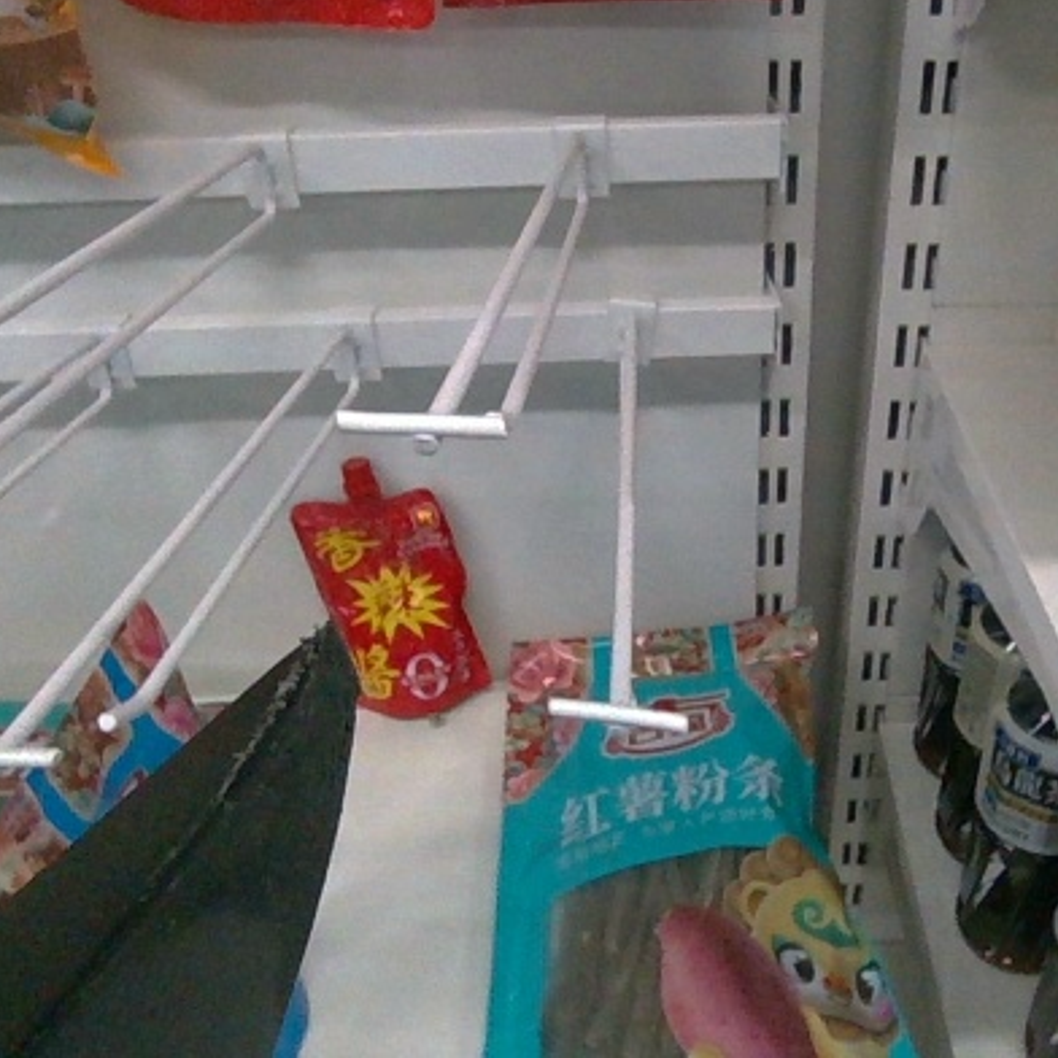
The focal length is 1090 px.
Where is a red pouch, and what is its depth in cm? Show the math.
Pixel: (381, 557)
Edge pixels: (331, 610), (459, 561)
Size in the image = sqrt((459 - 331)^2 + (610 - 561)^2) = 137 px
Physical size: about 8.7 cm
Distance from the camera = focal length * physical size / size in the image = 1090 * 8.7 / 137 = 69.2 cm
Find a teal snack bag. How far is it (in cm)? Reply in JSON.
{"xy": [676, 924], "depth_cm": 51.8}
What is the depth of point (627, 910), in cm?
53.3
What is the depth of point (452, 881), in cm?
59.5
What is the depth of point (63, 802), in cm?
39.9
